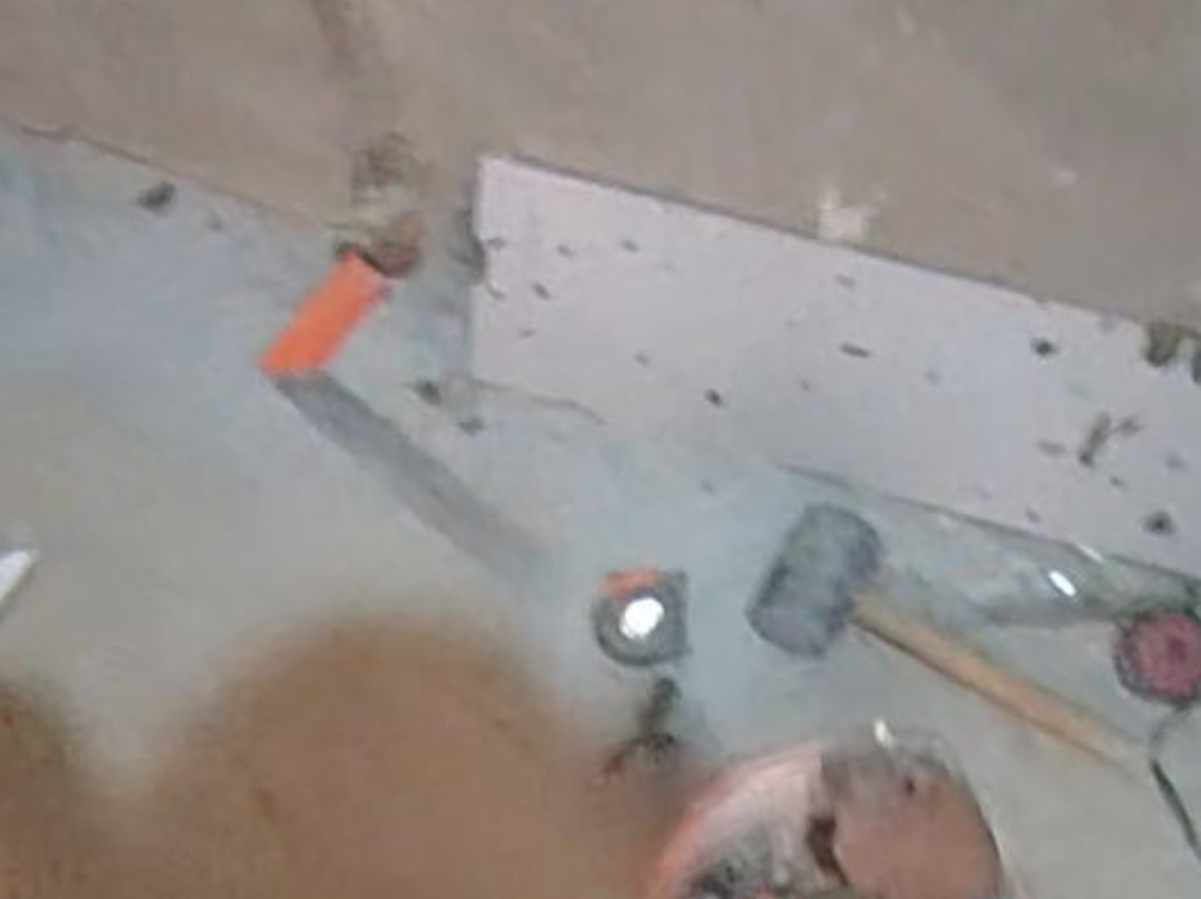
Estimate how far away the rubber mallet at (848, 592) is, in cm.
106.5
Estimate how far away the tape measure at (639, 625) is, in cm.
110.6
